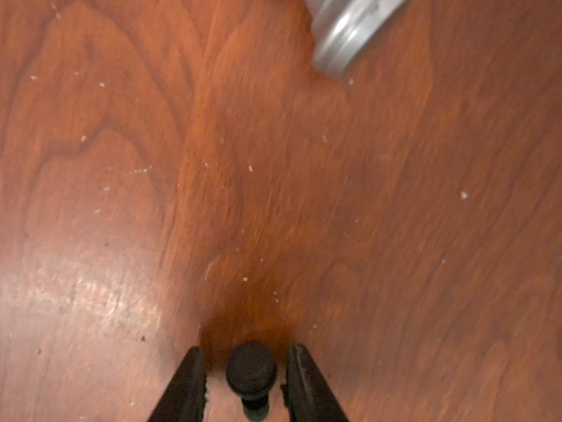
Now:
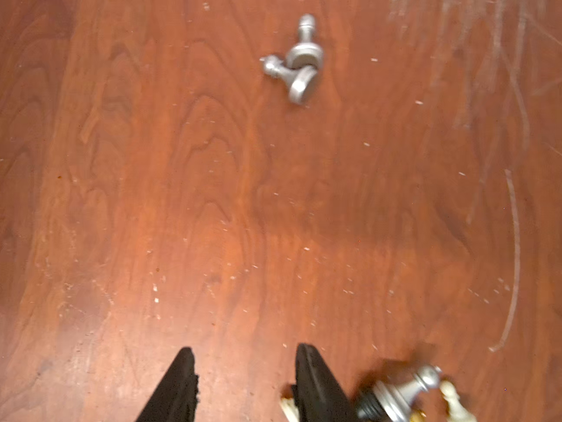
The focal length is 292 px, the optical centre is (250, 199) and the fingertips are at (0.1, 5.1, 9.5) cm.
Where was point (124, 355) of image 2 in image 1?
out of view
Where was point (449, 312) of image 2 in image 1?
out of view
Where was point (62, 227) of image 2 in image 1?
out of view
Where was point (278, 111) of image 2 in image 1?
[276, 82]
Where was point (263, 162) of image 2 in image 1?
[223, 206]
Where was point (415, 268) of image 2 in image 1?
out of view
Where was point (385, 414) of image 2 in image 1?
out of view
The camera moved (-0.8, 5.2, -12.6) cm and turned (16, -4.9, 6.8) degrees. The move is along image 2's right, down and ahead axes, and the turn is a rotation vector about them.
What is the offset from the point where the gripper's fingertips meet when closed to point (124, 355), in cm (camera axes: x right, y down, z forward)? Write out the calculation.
Match in image 1: out of view, so can't triangulate
Depth by eye ~ 20.4 cm
Right of the camera ~ -8.8 cm
Down from the camera ~ 10.2 cm
Offset = (right, down, depth) - fingertips = (-8.8, 10.2, 20.4) - (0.1, 5.1, 9.5) = (-8.9, 5.1, 10.9) cm
Between the fingers? no
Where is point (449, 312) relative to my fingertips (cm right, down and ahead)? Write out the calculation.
Match in image 1: out of view, so can't triangulate
Depth by eye ~ 19.9 cm
Right of the camera ~ 13.6 cm
Down from the camera ~ 7.2 cm
Offset = (right, down, depth) - fingertips = (13.6, 7.2, 19.9) - (0.1, 5.1, 9.5) = (13.5, 2.1, 10.4) cm
Between the fingers? no
